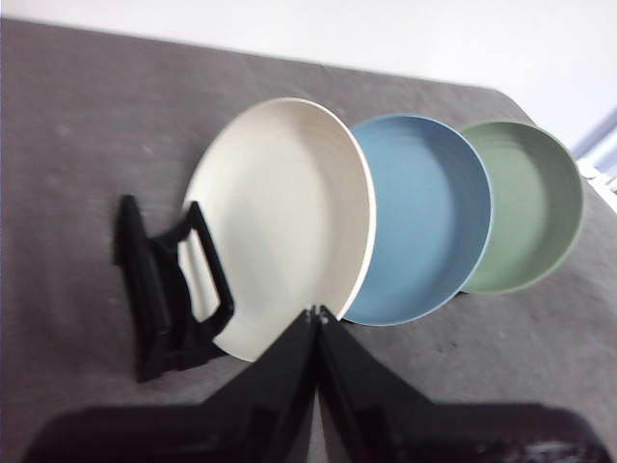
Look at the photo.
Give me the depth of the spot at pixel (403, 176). Roughly 43.1cm.
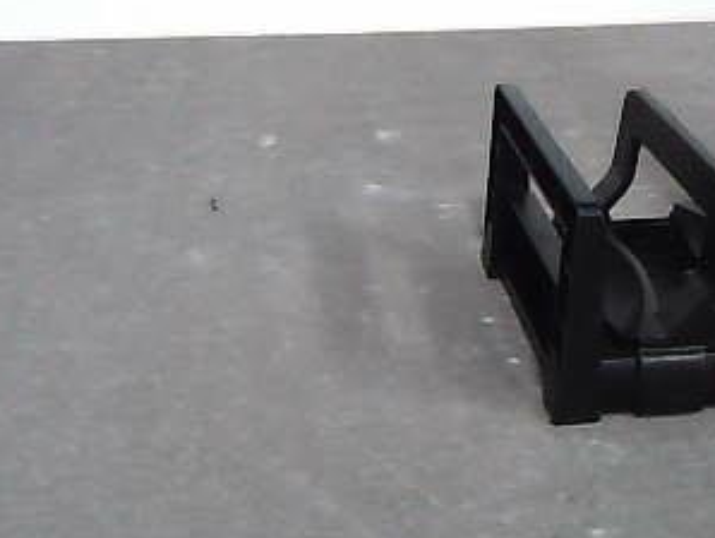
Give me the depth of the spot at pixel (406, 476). Roughly 33.7cm.
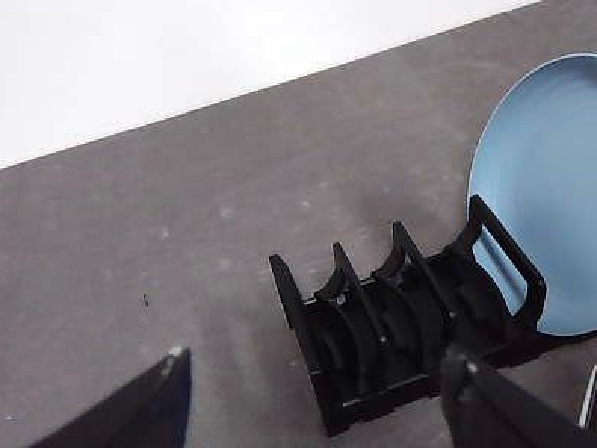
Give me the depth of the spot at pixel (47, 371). Roughly 59.1cm.
